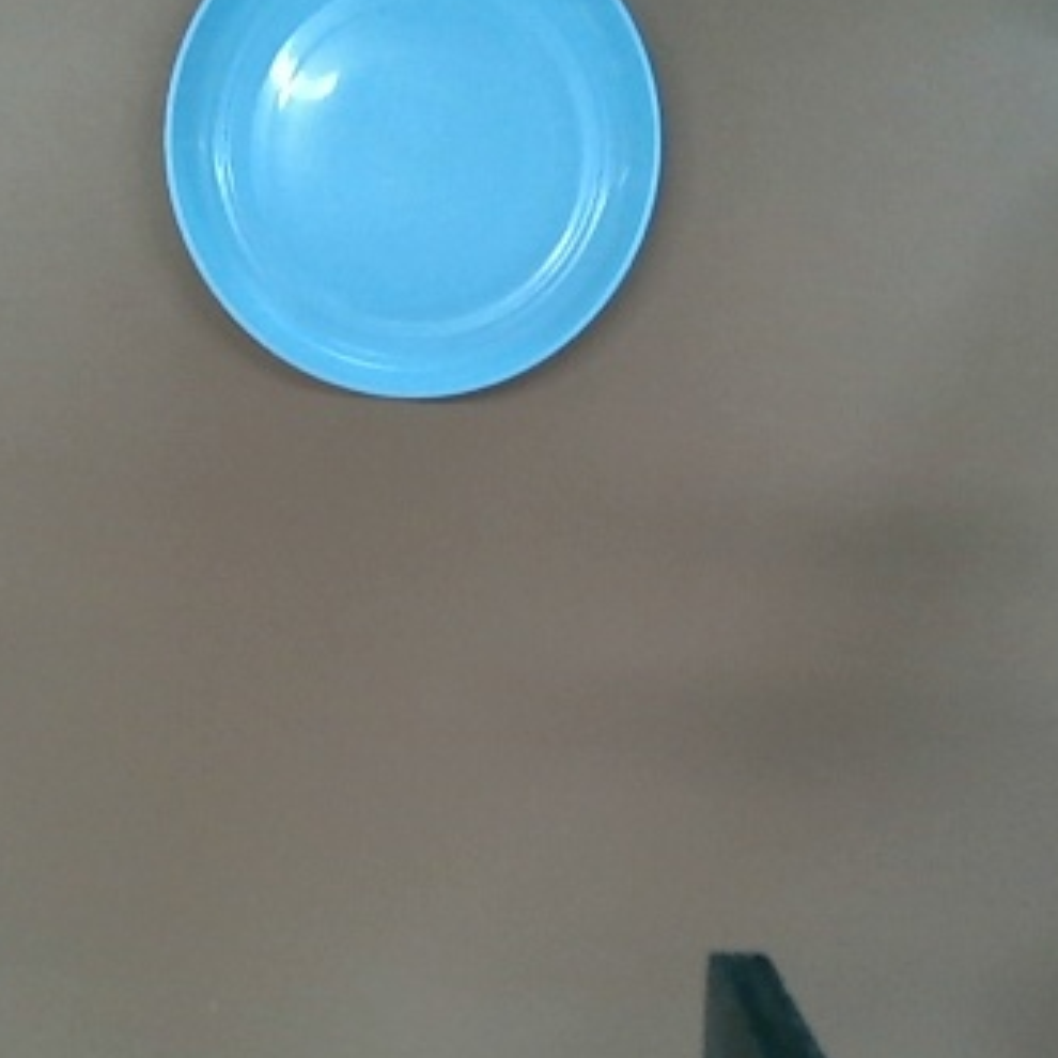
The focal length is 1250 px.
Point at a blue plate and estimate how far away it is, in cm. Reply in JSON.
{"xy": [415, 139], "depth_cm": 51.5}
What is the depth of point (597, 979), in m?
0.61
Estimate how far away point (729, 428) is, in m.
0.55
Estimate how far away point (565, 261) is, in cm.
52.4
